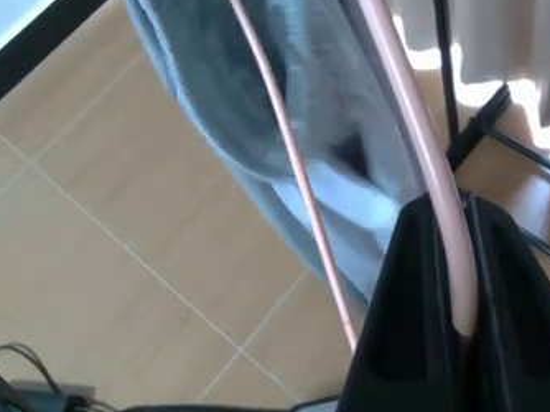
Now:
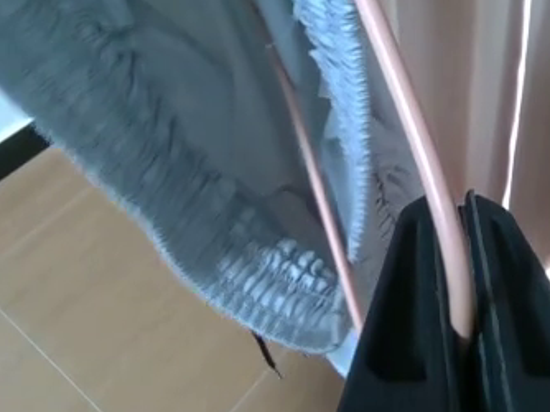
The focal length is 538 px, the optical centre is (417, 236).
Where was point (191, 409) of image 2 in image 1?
[255, 283]
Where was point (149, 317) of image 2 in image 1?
[204, 194]
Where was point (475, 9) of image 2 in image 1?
out of view
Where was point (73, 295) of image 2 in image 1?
[129, 175]
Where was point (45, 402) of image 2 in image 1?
[117, 278]
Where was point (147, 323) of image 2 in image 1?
[204, 201]
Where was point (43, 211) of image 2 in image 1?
[89, 90]
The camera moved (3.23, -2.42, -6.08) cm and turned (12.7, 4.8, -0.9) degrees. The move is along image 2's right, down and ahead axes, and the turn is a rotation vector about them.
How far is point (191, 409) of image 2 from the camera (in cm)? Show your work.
In image 1: (255, 283)
Lens distortion: small
Without the rotation = (255, 283) rotated by (-12.7, -4.8, 0.9) degrees = (194, 408)
Disparity in x = 194 - 191 = 3 px, too small to triangulate
Depth by eye ~ 114.4 cm
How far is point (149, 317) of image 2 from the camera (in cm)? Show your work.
In image 1: (204, 194)
Lens distortion: small
Without the rotation = (204, 194) rotated by (-12.7, -4.8, 0.9) degrees = (148, 311)
Disparity in y = 311 - 317 = -6 px, too small to triangulate
Depth by eye ~ 127.7 cm
